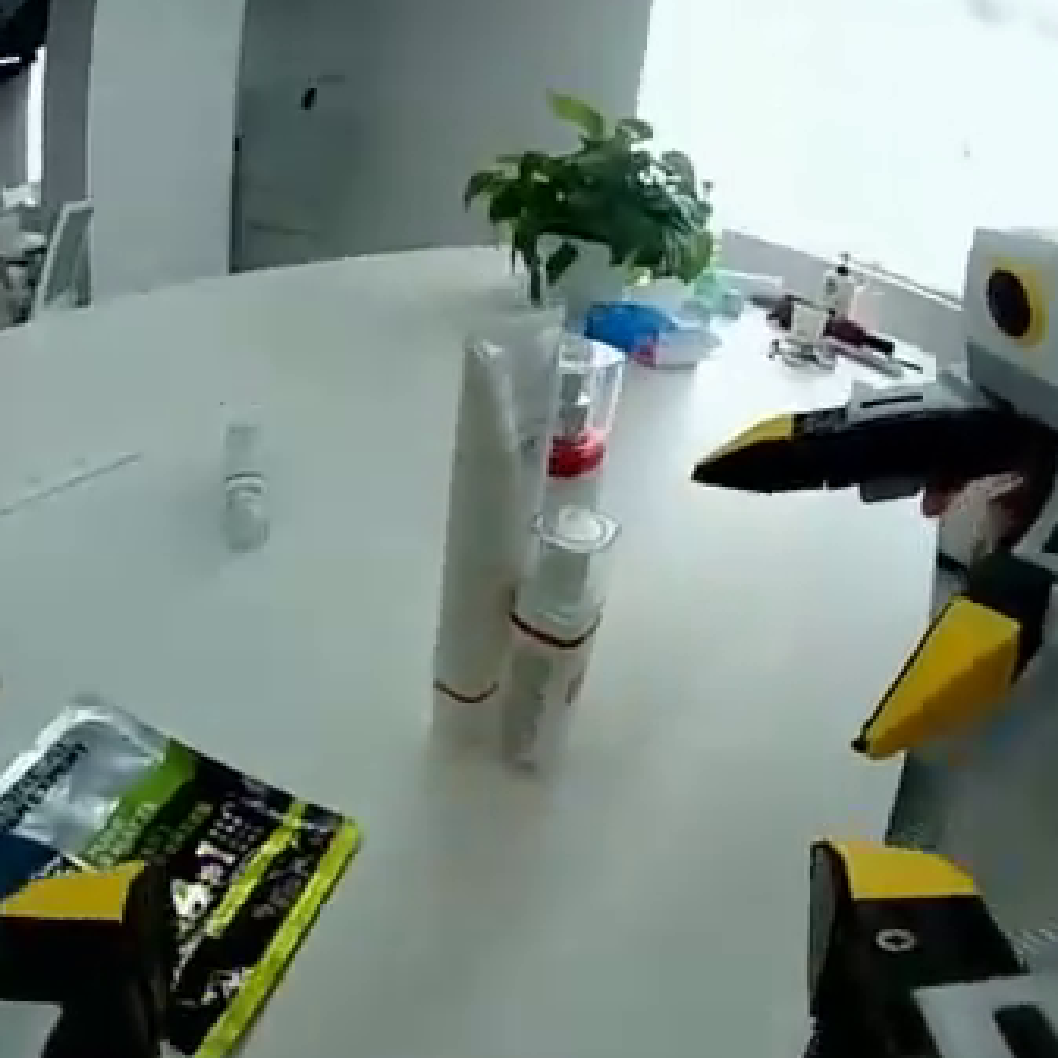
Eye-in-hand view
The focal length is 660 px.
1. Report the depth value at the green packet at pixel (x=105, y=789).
9.5 inches.
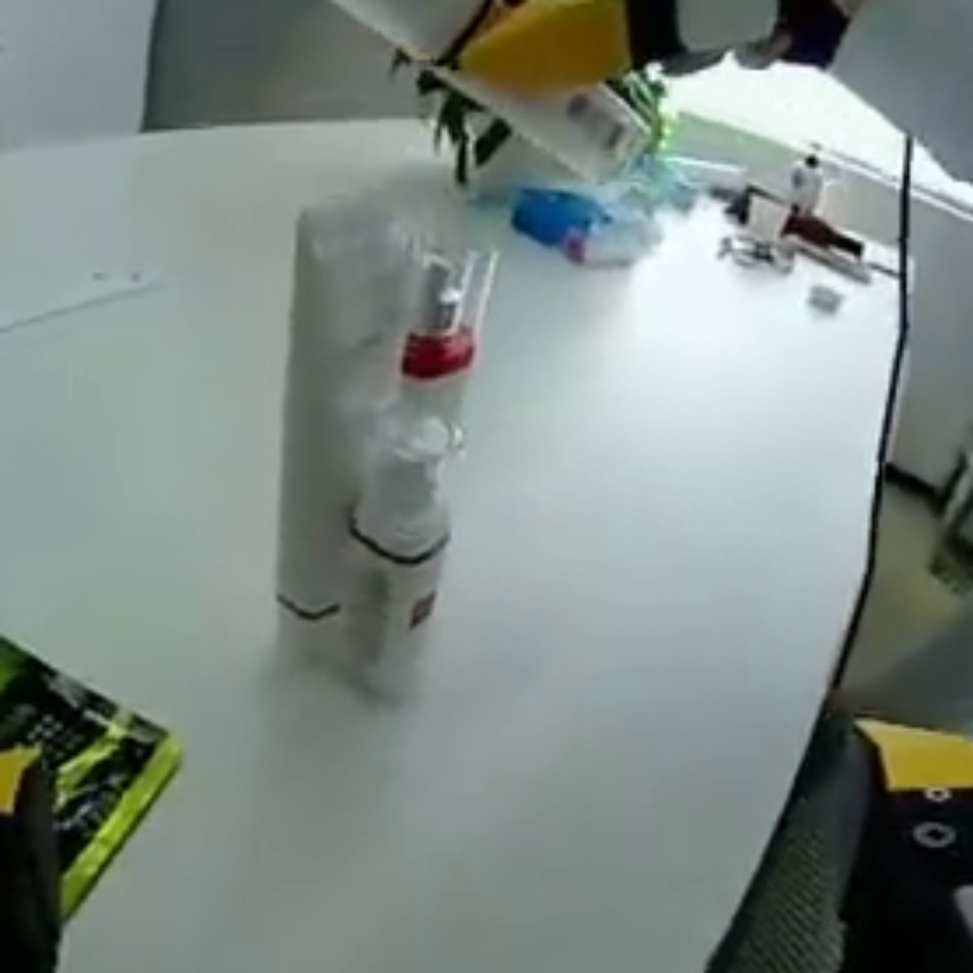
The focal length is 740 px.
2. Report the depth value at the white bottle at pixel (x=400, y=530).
9.4 inches.
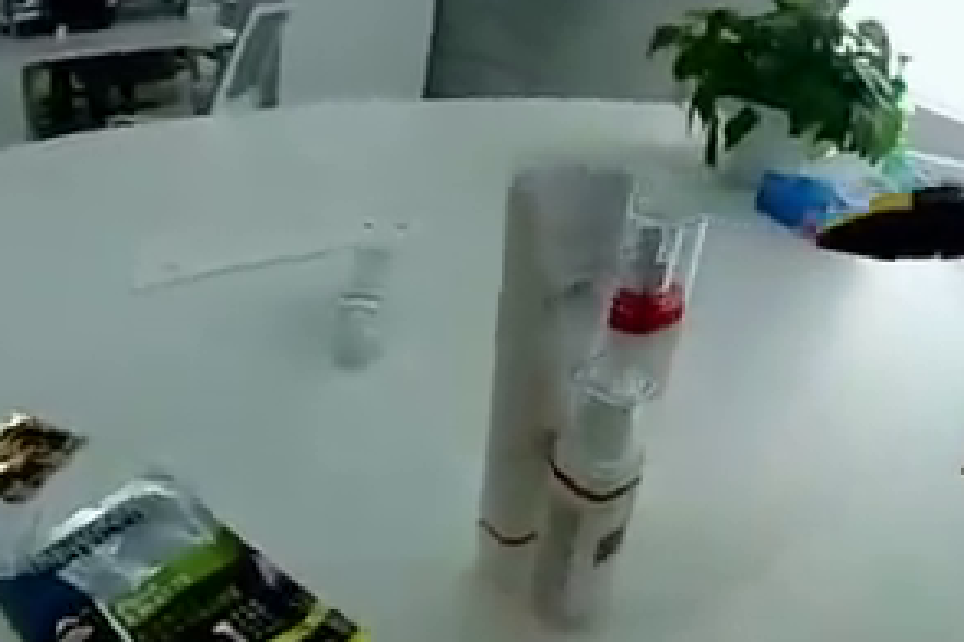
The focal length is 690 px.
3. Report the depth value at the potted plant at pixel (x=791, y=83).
35.5 inches.
